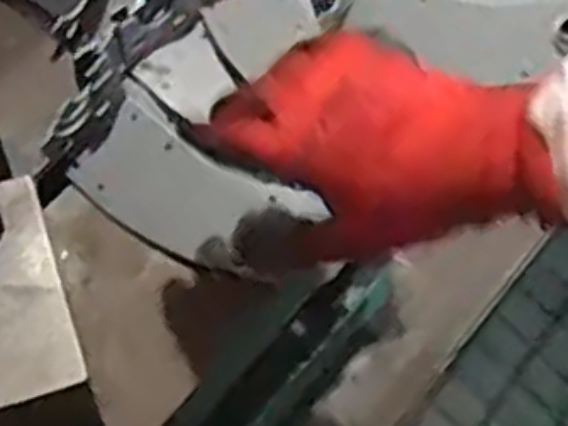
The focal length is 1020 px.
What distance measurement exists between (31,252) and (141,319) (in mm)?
92

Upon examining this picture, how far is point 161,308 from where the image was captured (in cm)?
56.5

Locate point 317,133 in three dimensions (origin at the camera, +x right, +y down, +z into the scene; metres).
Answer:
(0.014, -0.034, 0.437)

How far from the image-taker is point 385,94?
0.44 meters

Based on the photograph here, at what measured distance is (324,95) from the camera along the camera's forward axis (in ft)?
1.47

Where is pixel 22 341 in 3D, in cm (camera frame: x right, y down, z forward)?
(-12.4, 6.1, 47.4)

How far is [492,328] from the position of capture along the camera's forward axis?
1.45 metres

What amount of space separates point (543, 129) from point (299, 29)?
10.51 inches

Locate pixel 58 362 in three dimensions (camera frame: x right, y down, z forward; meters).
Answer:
(-0.106, 0.070, 0.472)

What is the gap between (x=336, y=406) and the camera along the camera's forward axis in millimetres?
629

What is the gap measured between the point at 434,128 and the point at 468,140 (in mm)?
14

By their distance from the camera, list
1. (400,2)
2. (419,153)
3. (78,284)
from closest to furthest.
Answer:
(419,153), (78,284), (400,2)

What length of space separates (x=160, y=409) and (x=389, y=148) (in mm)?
206

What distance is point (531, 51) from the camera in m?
0.64

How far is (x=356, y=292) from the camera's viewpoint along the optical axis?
0.61 m

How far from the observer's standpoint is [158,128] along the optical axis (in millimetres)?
598

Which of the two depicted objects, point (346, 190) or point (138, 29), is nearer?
point (346, 190)

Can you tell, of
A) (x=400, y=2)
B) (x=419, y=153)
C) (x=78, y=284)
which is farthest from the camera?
(x=400, y=2)

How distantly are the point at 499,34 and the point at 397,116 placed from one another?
0.25 m

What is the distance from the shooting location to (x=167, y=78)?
0.61 meters

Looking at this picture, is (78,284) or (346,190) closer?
(346,190)

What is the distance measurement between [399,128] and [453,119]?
22mm
